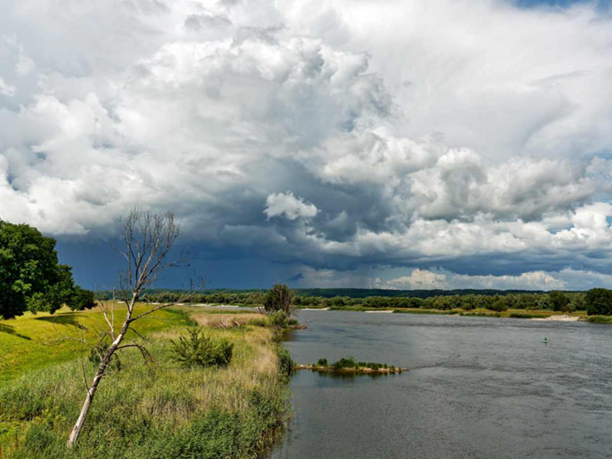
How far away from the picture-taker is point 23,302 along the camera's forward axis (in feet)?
162

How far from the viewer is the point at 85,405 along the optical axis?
1157 centimetres

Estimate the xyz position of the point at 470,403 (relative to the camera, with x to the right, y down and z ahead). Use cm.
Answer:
(1196, 1260, 2683)

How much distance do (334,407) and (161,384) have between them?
36.5ft

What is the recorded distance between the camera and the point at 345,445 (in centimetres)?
1877

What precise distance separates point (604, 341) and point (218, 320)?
224ft

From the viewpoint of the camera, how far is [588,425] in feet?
74.4

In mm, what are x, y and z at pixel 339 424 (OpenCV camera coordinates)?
(1991, 11315, 21942)

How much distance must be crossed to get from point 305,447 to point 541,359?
40.4m

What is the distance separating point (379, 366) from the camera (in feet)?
124

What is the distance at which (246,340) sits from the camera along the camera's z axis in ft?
136

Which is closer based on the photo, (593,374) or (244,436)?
(244,436)

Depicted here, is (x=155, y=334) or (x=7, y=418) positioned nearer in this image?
(x=7, y=418)

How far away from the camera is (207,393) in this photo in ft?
64.1

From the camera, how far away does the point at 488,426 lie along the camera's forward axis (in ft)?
72.5

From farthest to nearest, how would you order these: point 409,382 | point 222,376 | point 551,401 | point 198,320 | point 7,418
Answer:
1. point 198,320
2. point 409,382
3. point 551,401
4. point 222,376
5. point 7,418

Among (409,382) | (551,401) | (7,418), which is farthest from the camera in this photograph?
(409,382)

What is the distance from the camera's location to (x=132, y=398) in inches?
713

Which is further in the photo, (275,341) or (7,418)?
(275,341)

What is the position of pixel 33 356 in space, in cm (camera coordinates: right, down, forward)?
(-2146, 1006, 3131)

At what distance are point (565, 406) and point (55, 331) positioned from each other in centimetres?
4445

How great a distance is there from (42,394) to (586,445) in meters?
27.6

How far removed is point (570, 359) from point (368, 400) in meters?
34.5
